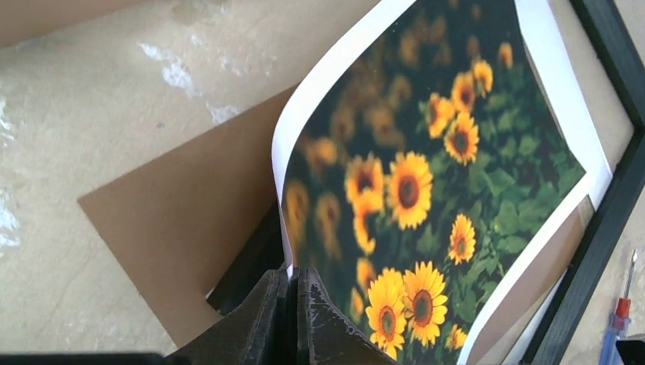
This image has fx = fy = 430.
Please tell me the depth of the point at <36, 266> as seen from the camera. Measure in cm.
Around 22.1 centimetres.

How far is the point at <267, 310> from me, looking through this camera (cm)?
Around 9.9 centimetres.

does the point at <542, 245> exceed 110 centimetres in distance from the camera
No.

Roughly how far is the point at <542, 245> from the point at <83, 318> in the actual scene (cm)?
Around 41.5 centimetres.

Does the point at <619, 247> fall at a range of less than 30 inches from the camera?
Yes.

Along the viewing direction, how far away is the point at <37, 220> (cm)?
Around 22.0 centimetres.

